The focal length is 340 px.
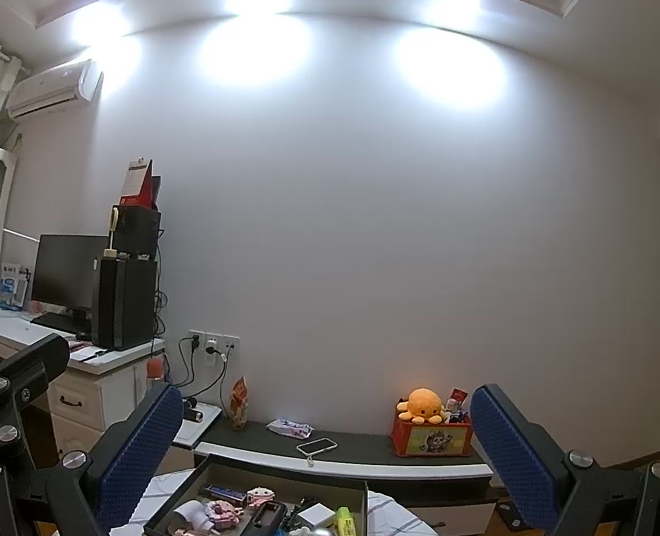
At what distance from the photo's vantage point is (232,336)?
4.857 feet

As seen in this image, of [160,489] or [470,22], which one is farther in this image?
[470,22]

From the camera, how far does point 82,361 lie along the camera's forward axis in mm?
936

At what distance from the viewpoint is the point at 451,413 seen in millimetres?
1363

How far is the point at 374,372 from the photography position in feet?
4.821

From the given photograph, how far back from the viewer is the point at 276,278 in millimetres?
1489

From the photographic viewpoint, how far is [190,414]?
50.13 inches

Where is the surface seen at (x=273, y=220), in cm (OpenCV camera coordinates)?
(-24.8, -20.9, 150.0)

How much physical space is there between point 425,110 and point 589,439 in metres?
2.087

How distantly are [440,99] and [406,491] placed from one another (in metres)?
1.771

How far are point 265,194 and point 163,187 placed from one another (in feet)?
1.719

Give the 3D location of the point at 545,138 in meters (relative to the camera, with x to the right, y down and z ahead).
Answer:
(1.173, -0.723, 1.520)

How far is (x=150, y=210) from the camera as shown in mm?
1322

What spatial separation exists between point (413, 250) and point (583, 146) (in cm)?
128.2

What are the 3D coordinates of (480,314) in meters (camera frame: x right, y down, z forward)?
(0.698, 0.208, 1.479)

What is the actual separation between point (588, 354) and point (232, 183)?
205.7 cm

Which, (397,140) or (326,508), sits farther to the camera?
(397,140)

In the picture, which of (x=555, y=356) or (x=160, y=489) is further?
(x=555, y=356)

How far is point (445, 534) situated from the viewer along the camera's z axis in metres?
1.048

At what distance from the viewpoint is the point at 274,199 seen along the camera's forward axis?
1.505m

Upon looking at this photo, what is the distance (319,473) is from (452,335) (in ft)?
2.729
